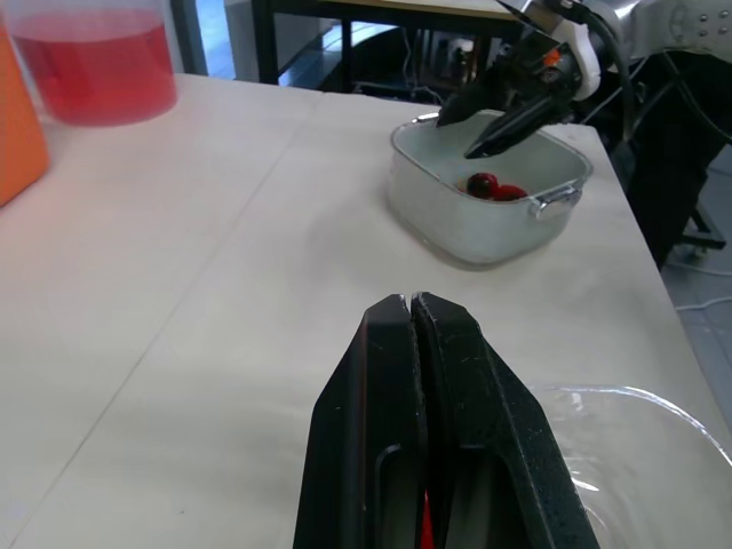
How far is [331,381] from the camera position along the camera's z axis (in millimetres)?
70

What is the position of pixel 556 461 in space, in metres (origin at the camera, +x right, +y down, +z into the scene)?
(0.025, 0.025, 0.060)

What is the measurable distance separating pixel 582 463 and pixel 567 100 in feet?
0.83

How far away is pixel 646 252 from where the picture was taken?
42.4 cm

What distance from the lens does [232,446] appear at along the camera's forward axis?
256 mm

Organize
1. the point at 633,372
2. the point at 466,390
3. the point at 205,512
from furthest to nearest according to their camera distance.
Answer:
the point at 633,372 → the point at 205,512 → the point at 466,390

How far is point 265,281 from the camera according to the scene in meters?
0.36

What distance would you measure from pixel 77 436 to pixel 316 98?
20.87 inches

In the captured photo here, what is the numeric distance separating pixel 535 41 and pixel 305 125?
31.8 centimetres

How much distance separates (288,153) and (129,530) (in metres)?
0.40

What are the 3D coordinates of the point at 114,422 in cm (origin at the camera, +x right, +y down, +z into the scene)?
(-14.9, 8.6, 26.3)

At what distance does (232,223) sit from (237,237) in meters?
0.02

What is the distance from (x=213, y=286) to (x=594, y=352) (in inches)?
11.45

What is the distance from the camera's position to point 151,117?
1.874 feet

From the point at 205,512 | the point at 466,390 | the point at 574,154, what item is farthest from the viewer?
the point at 574,154

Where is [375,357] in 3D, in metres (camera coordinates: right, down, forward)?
(0.001, 0.012, 0.068)

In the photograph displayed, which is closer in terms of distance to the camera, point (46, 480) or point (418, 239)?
point (46, 480)

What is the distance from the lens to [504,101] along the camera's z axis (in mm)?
383

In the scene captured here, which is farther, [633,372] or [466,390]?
[633,372]

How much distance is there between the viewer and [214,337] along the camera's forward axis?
1.033ft

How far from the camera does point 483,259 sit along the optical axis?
1.259 feet

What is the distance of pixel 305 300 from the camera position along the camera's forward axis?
0.35m
